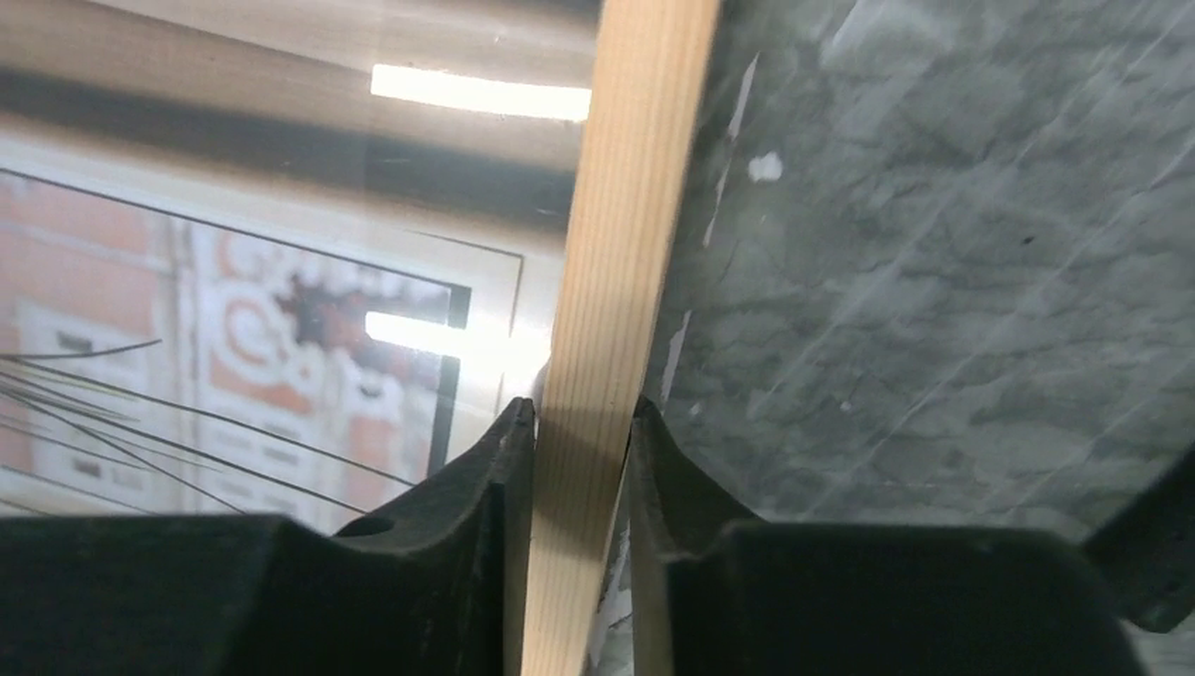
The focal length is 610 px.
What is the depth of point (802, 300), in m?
0.143
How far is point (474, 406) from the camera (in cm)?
16.1
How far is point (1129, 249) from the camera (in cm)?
12.8
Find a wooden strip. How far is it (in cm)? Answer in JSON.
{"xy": [657, 31], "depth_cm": 10.6}
